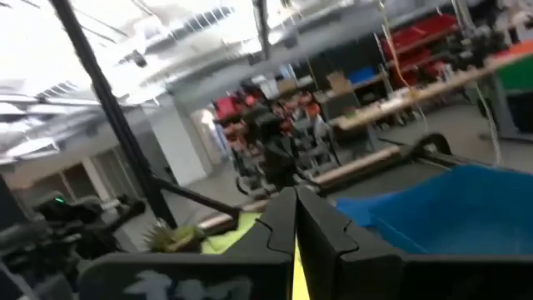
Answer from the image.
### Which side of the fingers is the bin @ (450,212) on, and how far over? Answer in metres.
Right 0.288 m.

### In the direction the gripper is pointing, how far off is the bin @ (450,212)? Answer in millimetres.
Around 281 mm.

